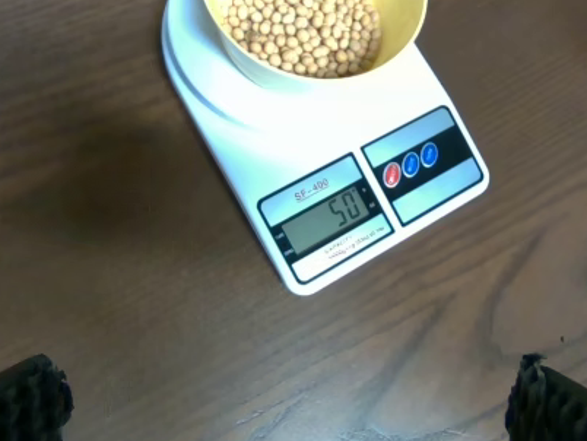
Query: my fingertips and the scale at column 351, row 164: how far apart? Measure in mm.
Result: approx. 207 mm
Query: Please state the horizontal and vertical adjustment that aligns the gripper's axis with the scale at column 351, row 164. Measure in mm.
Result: 34 mm to the right, 22 mm down
